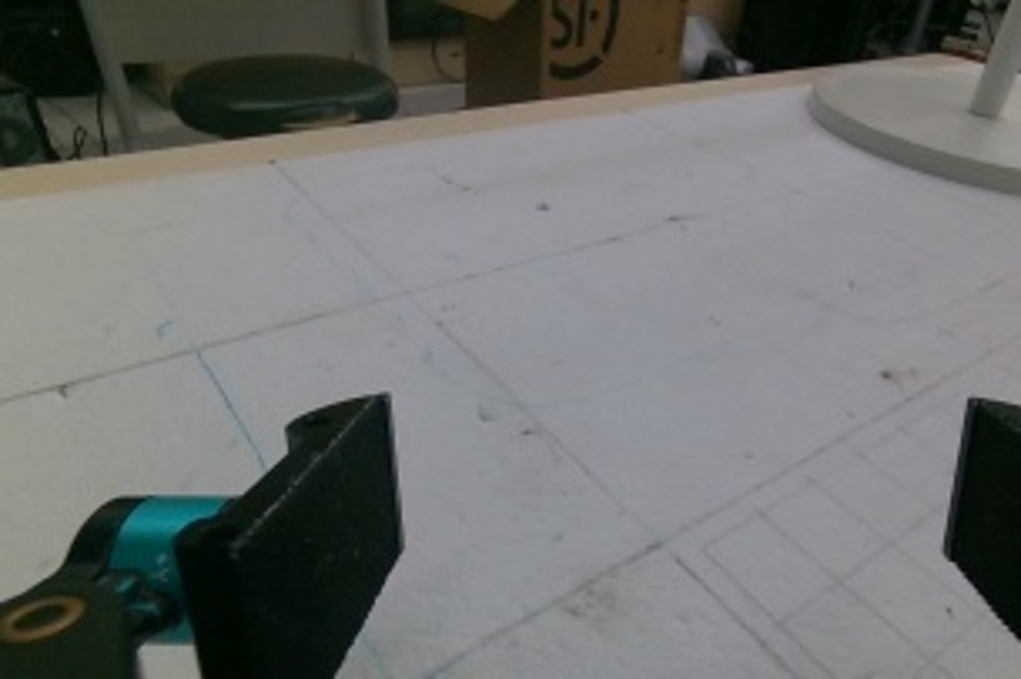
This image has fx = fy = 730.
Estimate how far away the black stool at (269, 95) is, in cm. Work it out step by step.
Physical span ≈ 30.7 cm
Edges: (172, 102), (395, 87)
Apparent span = √((395 - 172)² + (102 - 87)²) = 224 px
Depth = focal length × physical span / apparent span = 730 × 30.7 / 224 = 100.0 cm
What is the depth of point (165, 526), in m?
0.074
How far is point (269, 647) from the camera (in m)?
0.067
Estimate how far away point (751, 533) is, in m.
0.167
